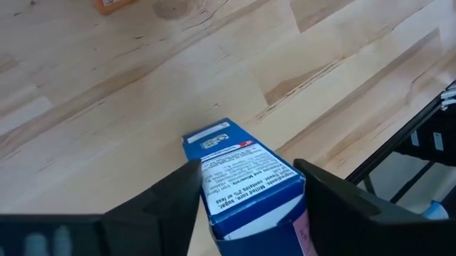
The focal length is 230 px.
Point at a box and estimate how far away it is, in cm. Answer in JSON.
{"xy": [252, 187], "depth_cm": 9.3}
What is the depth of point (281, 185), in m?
0.09
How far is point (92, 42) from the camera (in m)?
0.16
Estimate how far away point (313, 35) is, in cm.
23.1
